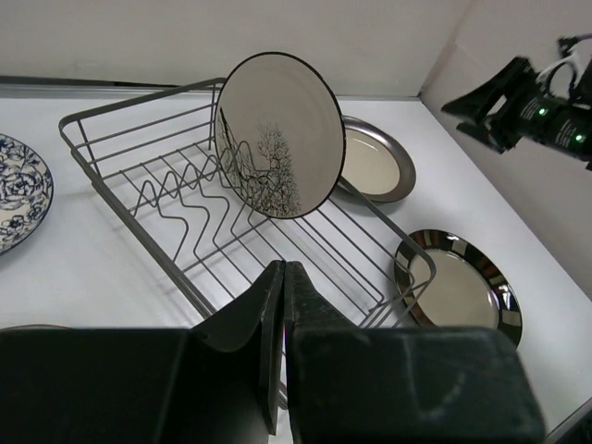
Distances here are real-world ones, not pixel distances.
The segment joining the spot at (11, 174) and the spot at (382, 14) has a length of 70.5 centimetres.
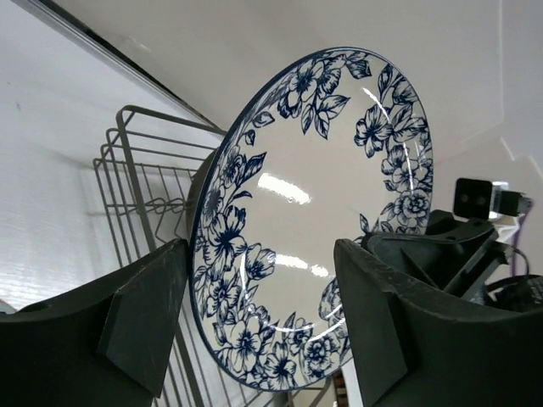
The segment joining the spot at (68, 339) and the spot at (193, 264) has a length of 8.2 centimetres.
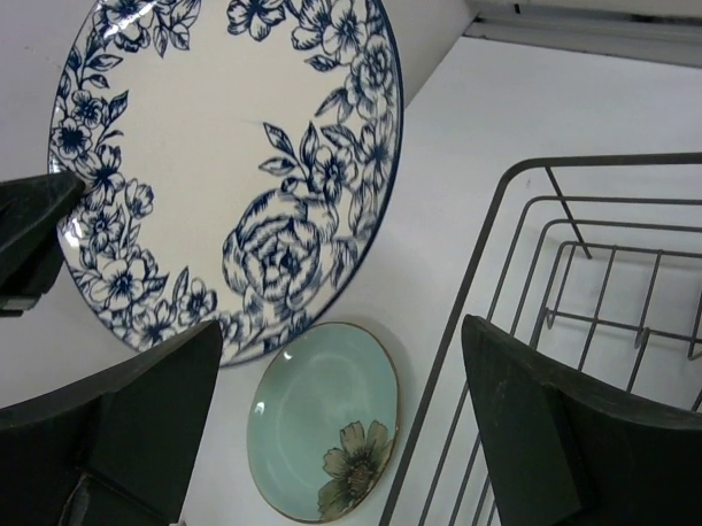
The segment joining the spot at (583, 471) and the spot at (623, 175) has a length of 39.8 centimetres.
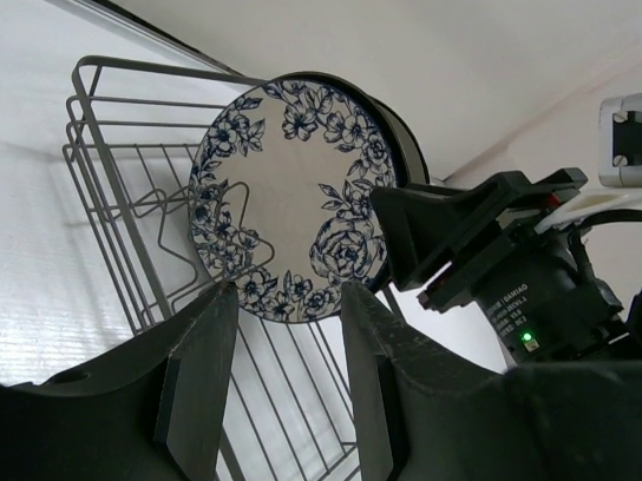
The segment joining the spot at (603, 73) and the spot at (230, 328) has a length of 94.8 centimetres.
